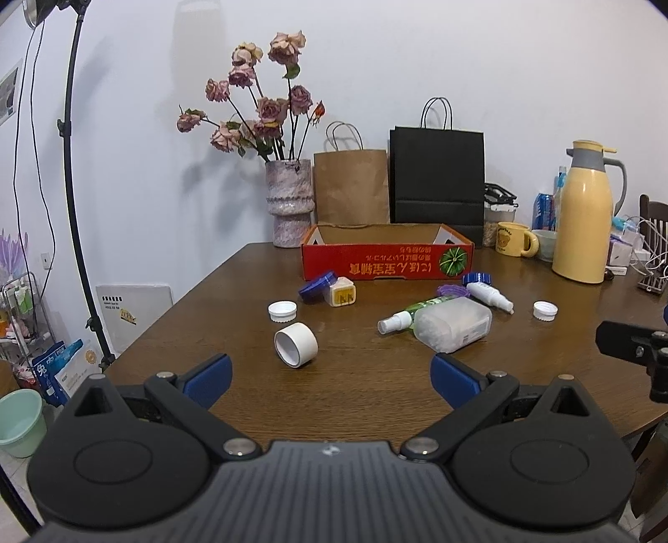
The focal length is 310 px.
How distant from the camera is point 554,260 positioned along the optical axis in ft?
1.954

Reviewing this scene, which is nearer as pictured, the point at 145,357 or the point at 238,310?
the point at 145,357

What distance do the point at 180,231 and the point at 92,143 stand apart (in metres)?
0.575

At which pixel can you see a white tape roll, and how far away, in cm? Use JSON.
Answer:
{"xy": [295, 345], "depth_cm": 31.3}

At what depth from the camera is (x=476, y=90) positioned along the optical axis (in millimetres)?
757

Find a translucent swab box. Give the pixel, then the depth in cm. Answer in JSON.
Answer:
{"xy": [453, 324], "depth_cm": 33.3}

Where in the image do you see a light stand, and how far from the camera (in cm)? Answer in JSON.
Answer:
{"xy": [71, 188], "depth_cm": 59.5}

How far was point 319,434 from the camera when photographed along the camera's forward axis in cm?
23.9

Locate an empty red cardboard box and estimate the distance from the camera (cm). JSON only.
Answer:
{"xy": [386, 261], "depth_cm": 56.9}

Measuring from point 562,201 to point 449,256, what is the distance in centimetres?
32.4

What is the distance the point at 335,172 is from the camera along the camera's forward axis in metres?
0.833

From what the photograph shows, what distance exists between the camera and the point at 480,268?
63.7 cm

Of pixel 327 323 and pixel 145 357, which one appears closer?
pixel 145 357

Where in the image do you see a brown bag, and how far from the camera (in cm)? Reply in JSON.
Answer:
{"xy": [351, 186], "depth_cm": 83.0}

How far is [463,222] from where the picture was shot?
2.582 ft

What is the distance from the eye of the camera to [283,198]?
78.8 centimetres

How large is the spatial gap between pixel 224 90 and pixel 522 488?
2.831ft

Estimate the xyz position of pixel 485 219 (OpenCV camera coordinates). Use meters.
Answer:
(0.434, -0.169, 0.796)

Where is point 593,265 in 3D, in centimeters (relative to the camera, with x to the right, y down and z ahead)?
(56.7, -3.0, 49.8)

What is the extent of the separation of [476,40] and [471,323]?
92.9 centimetres

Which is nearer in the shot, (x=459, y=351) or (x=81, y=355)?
(x=459, y=351)

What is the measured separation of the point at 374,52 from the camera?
74.3cm

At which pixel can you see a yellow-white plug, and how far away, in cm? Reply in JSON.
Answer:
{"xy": [342, 293], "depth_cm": 47.3}
